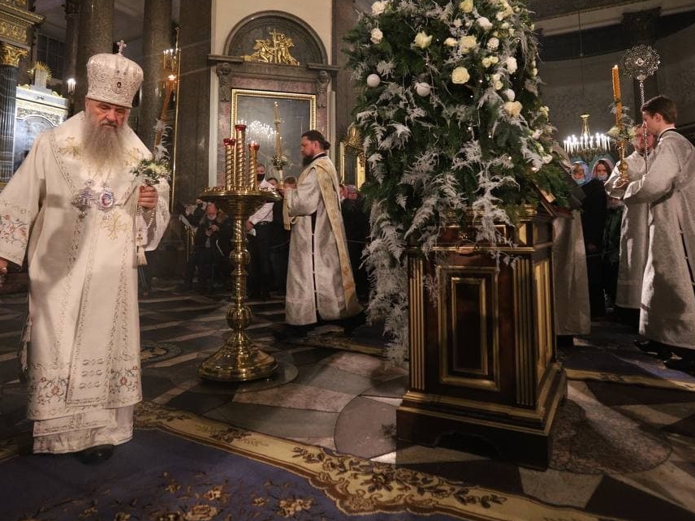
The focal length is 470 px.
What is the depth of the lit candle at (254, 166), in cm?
367.9
